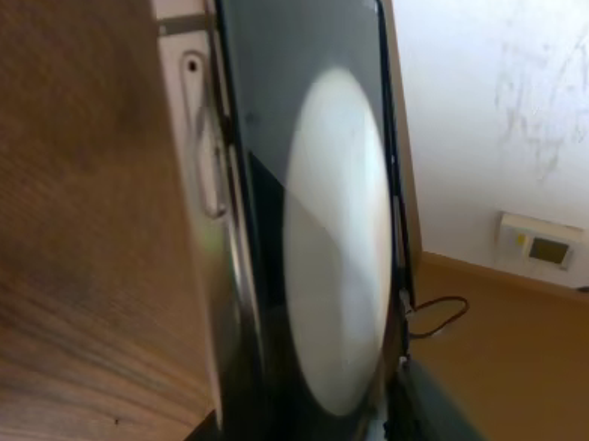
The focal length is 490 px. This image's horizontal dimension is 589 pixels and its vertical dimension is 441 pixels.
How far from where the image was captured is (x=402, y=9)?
478 millimetres

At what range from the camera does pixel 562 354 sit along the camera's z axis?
0.810 metres

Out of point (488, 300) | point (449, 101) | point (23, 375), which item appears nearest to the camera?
point (23, 375)

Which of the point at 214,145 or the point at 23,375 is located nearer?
the point at 214,145

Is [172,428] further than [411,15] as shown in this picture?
No

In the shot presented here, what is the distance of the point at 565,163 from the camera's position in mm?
569

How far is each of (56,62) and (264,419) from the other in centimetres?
17.4

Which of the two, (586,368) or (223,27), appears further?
(586,368)

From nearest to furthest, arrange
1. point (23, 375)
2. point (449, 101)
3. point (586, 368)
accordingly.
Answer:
point (23, 375) < point (449, 101) < point (586, 368)

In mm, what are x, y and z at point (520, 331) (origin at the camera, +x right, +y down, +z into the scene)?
(411, 203, 852)

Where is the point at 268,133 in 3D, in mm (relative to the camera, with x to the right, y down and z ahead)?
(-4, -14, 77)

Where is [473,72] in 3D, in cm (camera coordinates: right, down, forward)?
(19.5, -16.1, 51.0)

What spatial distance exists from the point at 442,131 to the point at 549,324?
0.467 meters

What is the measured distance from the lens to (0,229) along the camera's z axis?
191mm

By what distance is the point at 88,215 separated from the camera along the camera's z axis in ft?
0.739

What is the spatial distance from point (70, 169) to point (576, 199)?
0.626 metres

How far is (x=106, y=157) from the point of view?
22.5 cm

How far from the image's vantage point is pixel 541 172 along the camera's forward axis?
60.6cm

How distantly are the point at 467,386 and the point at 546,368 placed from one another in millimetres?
139

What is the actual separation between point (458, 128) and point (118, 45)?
48.1cm

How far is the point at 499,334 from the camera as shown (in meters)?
0.859

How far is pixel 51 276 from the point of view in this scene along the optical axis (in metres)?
0.216

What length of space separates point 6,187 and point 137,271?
0.084m
